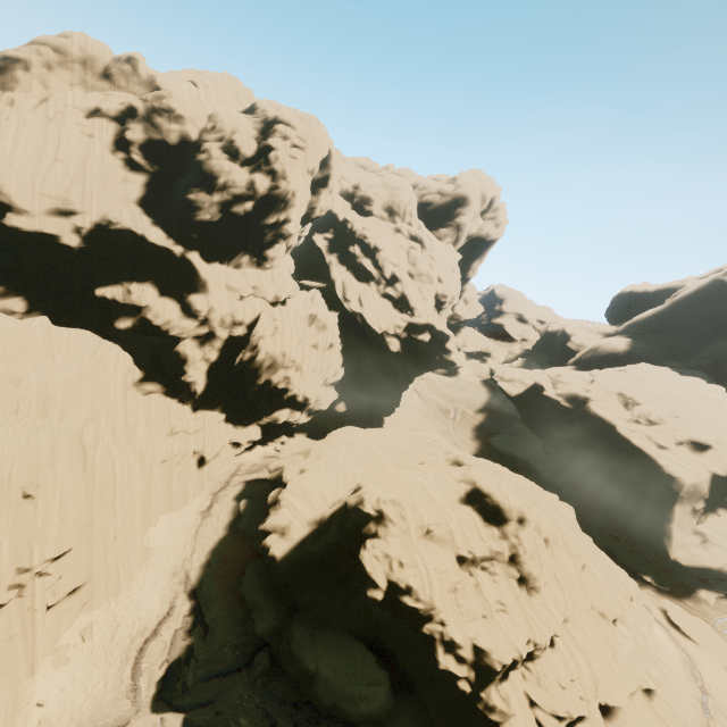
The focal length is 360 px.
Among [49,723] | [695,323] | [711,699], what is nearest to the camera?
[49,723]

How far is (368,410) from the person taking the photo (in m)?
57.4

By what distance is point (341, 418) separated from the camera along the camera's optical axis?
181 ft

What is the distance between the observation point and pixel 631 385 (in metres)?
51.2

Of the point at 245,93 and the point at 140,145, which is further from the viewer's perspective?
the point at 245,93

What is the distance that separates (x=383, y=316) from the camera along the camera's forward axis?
55.6m

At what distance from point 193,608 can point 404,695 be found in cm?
1439

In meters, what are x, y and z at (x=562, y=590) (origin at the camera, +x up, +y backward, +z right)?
(-14.20, -22.78, 12.49)

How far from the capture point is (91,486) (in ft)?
71.4

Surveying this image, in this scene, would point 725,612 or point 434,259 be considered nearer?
point 725,612

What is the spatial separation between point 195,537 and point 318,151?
136 feet

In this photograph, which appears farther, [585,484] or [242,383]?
[585,484]

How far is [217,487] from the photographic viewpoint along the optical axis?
116 feet

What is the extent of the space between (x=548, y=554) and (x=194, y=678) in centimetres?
2188

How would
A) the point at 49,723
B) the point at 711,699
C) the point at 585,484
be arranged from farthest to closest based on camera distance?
1. the point at 585,484
2. the point at 711,699
3. the point at 49,723

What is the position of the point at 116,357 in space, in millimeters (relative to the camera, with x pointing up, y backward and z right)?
(573, -33312, -22642)

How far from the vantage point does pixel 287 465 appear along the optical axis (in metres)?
33.5

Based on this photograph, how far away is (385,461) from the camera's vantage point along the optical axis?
107 ft

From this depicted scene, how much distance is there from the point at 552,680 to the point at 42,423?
33105 mm

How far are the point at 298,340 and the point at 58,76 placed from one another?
36.3 meters

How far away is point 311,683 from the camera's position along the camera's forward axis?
19859 millimetres

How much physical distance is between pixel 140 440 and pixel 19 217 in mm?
22034

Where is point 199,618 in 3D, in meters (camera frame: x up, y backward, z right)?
(-16.59, -23.64, -10.68)
